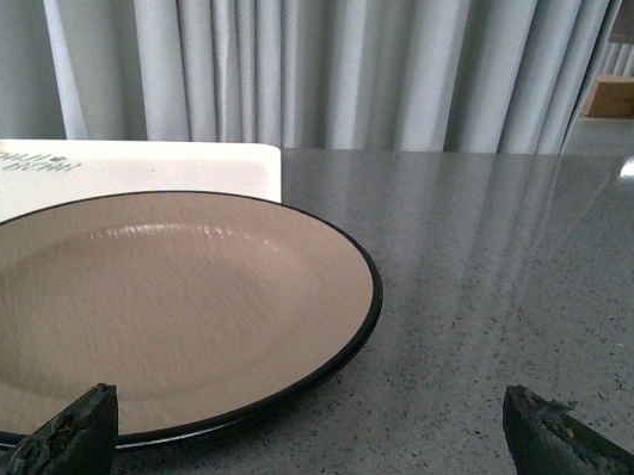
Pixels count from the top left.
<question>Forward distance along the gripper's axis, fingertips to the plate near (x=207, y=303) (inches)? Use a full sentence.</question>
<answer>Only counting the approach direction, the plate near (x=207, y=303) is forward of the fingertip plane by 5.8 in.</answer>
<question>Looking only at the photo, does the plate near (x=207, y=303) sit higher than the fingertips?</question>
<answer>Yes.</answer>
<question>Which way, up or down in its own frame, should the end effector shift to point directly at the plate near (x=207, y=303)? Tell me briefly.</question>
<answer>Move the gripper down.</answer>
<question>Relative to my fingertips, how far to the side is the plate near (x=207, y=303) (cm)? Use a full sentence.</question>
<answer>The left/right gap between the gripper fingers and the plate near (x=207, y=303) measures 3.9 cm left.</answer>
